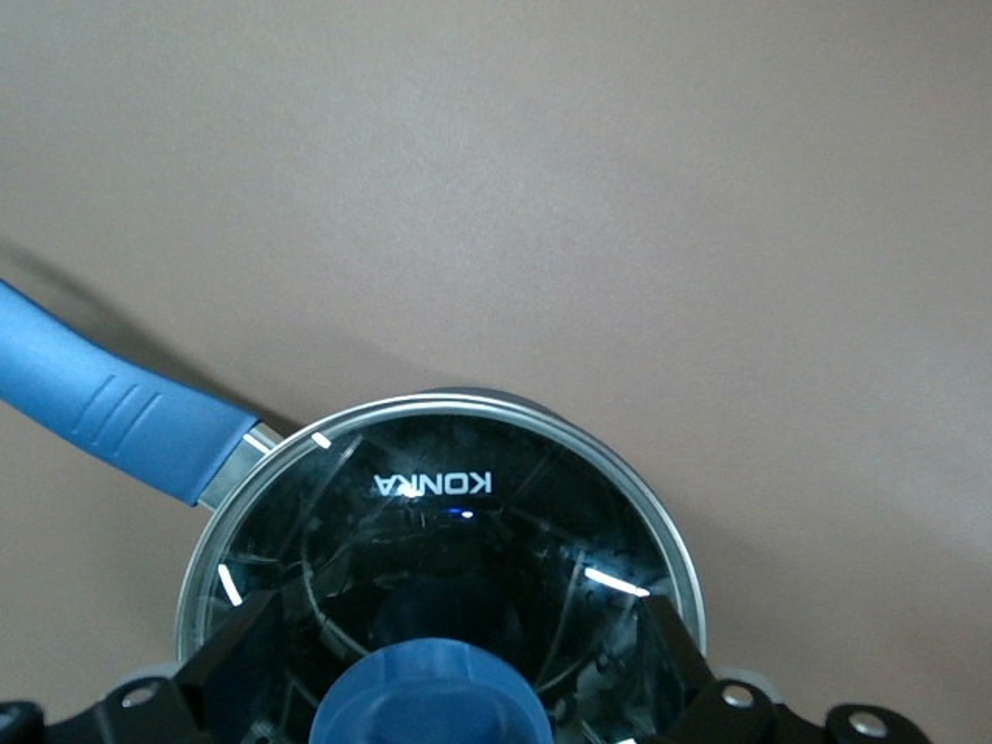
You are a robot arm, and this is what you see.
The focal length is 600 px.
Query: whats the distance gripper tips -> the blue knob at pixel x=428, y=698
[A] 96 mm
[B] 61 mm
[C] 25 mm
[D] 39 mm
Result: C
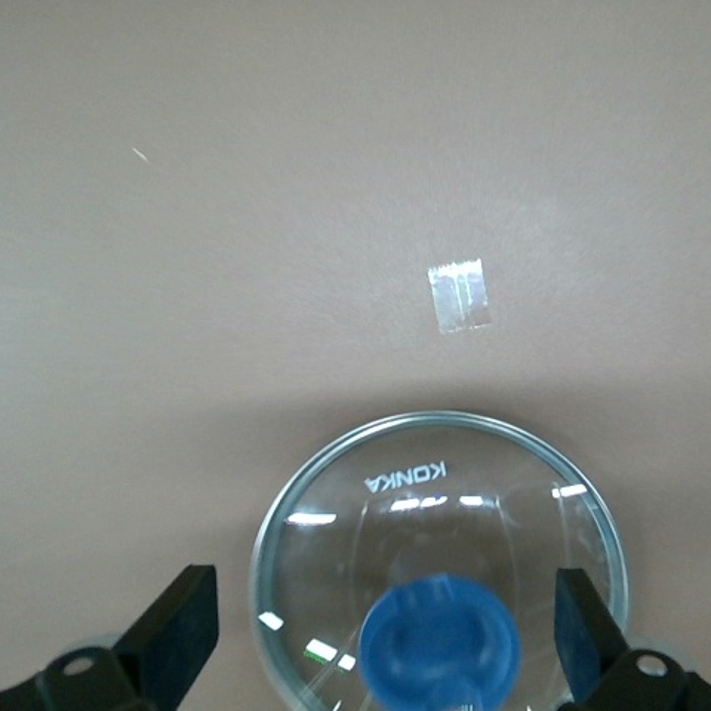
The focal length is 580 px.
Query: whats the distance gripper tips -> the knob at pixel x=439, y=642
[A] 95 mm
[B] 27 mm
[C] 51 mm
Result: A
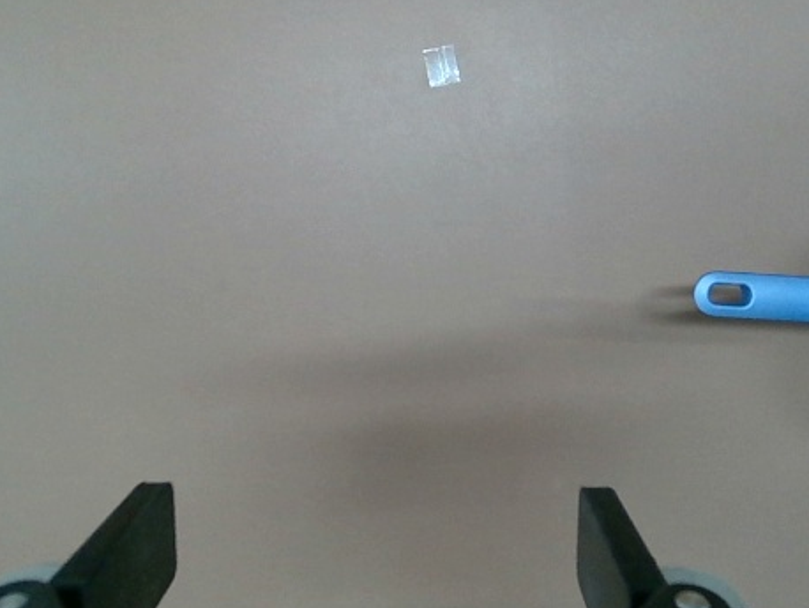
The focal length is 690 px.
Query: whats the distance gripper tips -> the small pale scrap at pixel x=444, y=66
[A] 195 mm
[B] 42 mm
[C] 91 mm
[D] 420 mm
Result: D
